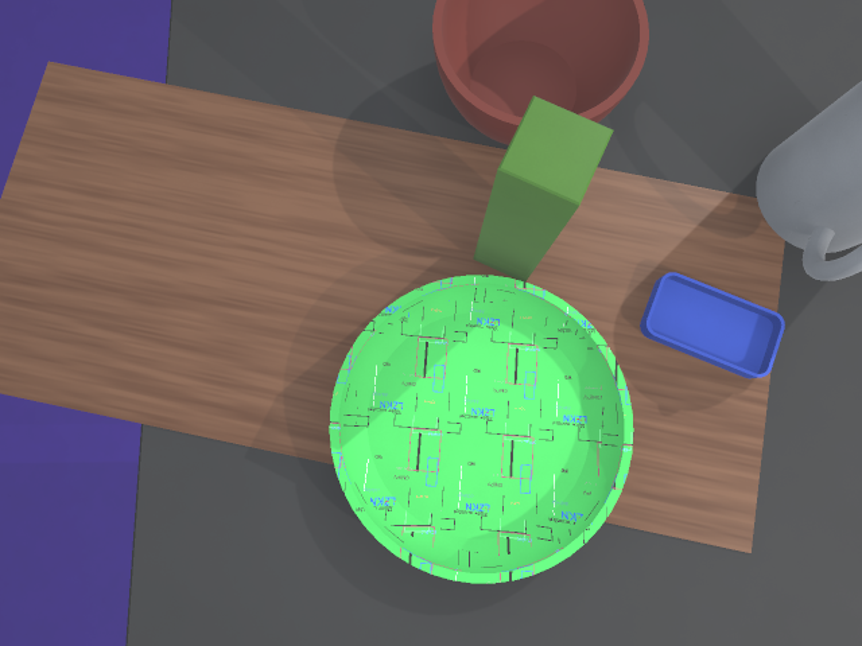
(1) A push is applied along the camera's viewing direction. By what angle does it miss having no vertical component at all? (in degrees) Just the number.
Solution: 81
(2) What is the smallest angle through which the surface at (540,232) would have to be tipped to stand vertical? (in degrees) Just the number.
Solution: 0
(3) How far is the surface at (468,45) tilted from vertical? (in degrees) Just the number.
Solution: 28
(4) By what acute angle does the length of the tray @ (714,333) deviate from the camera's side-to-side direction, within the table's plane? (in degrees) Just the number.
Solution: 23
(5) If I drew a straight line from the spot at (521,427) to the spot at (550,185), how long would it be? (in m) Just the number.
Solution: 0.149
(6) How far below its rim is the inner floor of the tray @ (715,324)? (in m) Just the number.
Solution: 0.008
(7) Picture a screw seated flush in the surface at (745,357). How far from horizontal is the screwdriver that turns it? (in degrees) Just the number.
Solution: 90
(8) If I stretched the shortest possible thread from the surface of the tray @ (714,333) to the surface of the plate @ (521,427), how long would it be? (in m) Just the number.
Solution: 0.030
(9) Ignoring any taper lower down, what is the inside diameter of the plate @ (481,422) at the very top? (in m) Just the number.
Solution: 0.149
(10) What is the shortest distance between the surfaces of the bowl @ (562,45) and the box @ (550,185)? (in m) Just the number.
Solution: 0.023
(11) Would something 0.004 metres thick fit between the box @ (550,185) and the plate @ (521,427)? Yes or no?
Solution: yes
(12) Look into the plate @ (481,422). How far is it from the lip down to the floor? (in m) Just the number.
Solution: 0.016
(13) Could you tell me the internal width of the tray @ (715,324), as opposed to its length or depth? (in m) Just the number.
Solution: 0.035
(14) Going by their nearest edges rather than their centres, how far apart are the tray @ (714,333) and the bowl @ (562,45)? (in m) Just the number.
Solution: 0.092
